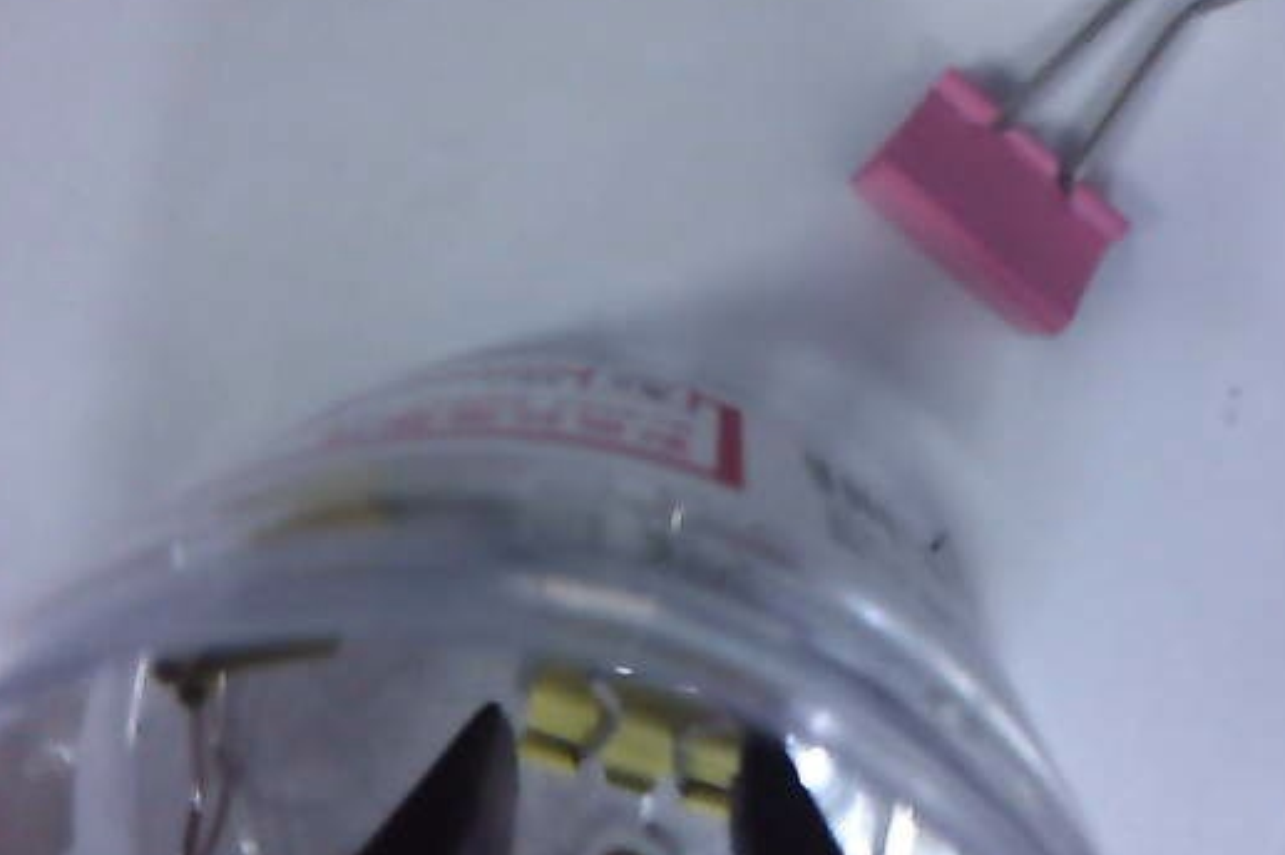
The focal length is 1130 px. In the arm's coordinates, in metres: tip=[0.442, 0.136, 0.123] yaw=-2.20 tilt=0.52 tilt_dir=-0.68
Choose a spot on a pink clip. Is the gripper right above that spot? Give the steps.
Pink clip: pixel (995, 195)
Going straight down, the gripper lands at: (646, 651)
Gap right in the picture ≈ 0.035 m
Gap up in the picture ≈ 0.045 m
Picture right, in the arm's axes = (cos(yaw), sin(yaw)) = (cos(-2.20), sin(-2.20)) = (-0.589, -0.808)
Picture up, in the arm's axes = (-sin(yaw), cos(yaw)) = (0.808, -0.589)
Move = gap right * picture right + gap up * picture up = 0.035 * (-0.589, -0.808) + 0.045 * (0.808, -0.589) = (0.016, -0.055) m
Target = tip + move = (0.442, 0.136) + (0.016, -0.055) = (0.458, 0.081) m
Length of the move = sqrt(0.016^2 + (-0.055)^2) = 0.057 m
Lined up (within 0.02 m)? 0.057 >= 0.02, so no
